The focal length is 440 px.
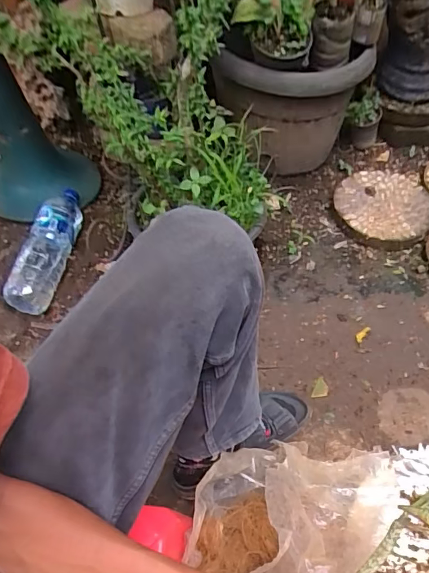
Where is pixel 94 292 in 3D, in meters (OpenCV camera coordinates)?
(-0.093, 0.013, 0.390)

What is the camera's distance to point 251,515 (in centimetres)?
60.3

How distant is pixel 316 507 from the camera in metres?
0.561

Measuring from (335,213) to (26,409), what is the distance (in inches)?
35.62

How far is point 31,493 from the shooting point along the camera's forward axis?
38.7cm

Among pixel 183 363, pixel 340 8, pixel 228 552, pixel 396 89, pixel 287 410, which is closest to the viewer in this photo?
pixel 183 363

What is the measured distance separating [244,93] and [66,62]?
318 millimetres

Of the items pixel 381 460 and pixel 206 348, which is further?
pixel 381 460

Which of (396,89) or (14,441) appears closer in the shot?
(14,441)

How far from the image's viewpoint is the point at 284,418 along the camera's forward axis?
2.405 ft

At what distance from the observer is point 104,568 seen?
1.199 ft

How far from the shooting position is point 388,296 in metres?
0.967

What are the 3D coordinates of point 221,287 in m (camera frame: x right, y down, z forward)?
(0.008, 0.006, 0.369)

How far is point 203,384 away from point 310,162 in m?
0.873

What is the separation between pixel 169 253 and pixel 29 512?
0.249 m

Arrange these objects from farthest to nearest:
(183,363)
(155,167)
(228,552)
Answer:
1. (155,167)
2. (228,552)
3. (183,363)

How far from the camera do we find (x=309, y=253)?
42.15 inches

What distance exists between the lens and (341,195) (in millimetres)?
1138

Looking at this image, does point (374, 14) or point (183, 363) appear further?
point (374, 14)

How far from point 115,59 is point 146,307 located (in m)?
0.605

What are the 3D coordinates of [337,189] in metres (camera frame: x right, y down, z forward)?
(0.312, -0.217, 1.148)

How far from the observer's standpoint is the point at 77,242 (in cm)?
110.1

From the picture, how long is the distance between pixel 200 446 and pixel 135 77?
66.5 cm
